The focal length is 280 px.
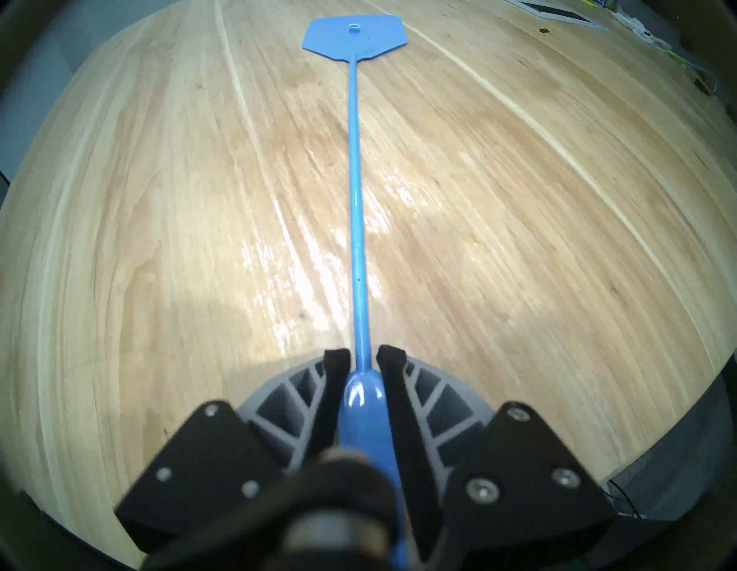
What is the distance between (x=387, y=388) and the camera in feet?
0.315

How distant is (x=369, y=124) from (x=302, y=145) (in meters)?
0.049

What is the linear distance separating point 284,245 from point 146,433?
109 mm

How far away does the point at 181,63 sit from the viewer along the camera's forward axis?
25.4 cm

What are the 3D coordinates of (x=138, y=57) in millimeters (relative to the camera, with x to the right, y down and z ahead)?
(-320, -318, 289)

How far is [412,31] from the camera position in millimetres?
265

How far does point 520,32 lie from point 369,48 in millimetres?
221

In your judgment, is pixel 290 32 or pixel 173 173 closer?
pixel 173 173

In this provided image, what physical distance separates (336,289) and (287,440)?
74mm

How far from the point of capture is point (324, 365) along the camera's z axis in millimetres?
102

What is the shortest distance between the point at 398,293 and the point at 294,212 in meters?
0.074

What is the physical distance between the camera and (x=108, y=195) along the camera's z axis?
0.543 ft

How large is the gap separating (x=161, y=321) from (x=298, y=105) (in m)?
0.176

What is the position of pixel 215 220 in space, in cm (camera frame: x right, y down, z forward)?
(-8.6, -3.6, 15.2)

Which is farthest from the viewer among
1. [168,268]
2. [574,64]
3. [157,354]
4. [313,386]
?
[574,64]

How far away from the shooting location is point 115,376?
11.4cm

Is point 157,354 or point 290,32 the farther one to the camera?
point 290,32

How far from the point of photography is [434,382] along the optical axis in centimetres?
9.7

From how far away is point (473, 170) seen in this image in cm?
16.7

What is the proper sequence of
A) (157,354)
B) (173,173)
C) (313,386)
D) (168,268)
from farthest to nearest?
(173,173) → (168,268) → (157,354) → (313,386)

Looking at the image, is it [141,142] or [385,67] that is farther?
[385,67]

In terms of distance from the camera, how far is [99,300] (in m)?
0.131

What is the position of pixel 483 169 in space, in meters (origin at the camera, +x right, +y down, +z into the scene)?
(0.072, -0.071, 0.167)
